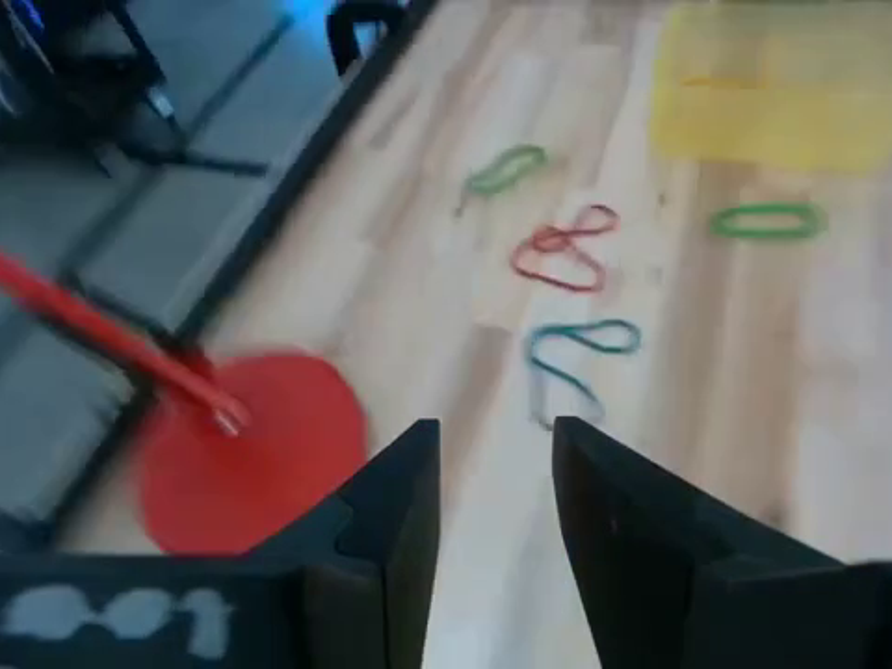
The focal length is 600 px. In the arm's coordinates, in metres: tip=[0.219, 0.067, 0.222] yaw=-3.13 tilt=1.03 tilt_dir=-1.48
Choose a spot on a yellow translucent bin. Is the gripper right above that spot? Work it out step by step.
Yellow translucent bin: pixel (770, 114)
Going straight down, the gripper lands: below the image
Error right in the image ≈ 0.204 m
Error up in the image ≈ 0.349 m
Image right, in the arm's axes = (cos(yaw), sin(yaw)) = (cos(-3.13), sin(-3.13)) = (-1.000, -0.012)
Image up, in the arm's axes = (-sin(yaw), cos(yaw)) = (0.012, -1.000)
Move = error right * image right + error up * image up = 0.204 * (-1.000, -0.012) + 0.349 * (0.012, -1.000) = (-0.200, -0.351) m
Goal = tip + move = (0.219, 0.067) + (-0.200, -0.351) = (0.019, -0.284) m
Distance to move = sqrt((-0.200)^2 + (-0.351)^2) = 0.404 m
Lined up (within 0.02 m)? 0.404 >= 0.02, so no
